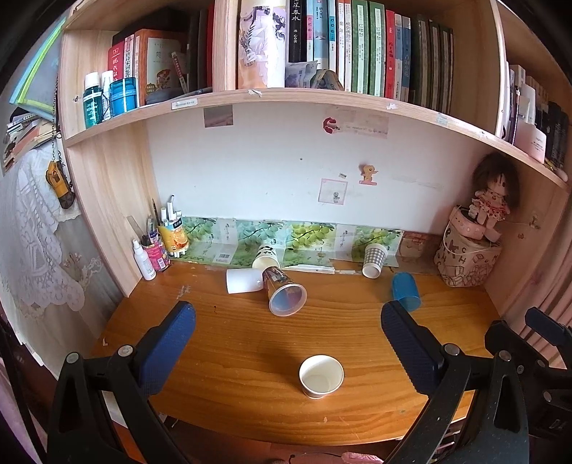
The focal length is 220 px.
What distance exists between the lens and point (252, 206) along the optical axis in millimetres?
641

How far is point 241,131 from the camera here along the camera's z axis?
0.525m

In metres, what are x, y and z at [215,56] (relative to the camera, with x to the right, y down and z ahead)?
(-0.084, -0.210, 0.193)

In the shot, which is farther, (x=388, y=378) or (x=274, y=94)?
(x=388, y=378)

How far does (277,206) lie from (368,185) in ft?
0.858

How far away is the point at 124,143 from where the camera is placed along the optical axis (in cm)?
44.2

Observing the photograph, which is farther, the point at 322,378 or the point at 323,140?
the point at 323,140

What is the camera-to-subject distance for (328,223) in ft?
2.109

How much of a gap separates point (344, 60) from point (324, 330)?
0.544 m

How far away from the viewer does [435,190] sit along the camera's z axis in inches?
21.22

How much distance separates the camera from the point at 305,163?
556mm

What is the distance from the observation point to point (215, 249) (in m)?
0.700

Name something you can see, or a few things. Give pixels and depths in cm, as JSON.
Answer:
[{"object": "pen holder", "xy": [173, 236], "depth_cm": 60.8}, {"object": "small white spray bottle", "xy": [143, 259], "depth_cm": 53.5}]

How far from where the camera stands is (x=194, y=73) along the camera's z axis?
0.328m

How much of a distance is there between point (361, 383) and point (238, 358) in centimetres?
25.5

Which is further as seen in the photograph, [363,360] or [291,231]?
[291,231]

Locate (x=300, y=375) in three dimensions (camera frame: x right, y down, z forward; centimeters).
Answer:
(2.3, 22.7, 29.9)

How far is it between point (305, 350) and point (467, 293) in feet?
1.808
